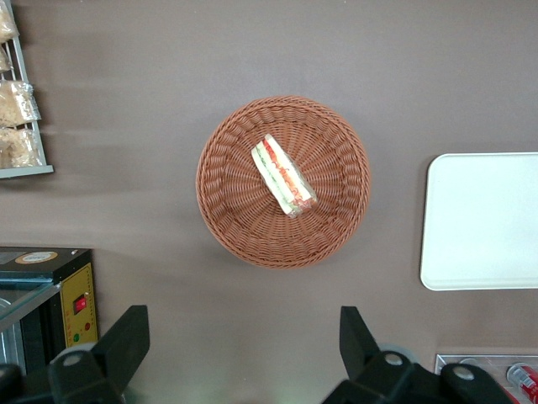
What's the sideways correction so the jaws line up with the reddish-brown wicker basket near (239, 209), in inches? 1.7in to the left, more or less.
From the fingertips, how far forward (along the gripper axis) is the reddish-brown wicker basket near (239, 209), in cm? The reddish-brown wicker basket near (239, 209): 43.8cm.
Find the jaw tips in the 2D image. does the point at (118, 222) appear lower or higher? The point at (118, 222) is higher in the 2D image.
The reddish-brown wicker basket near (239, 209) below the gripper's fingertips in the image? No.
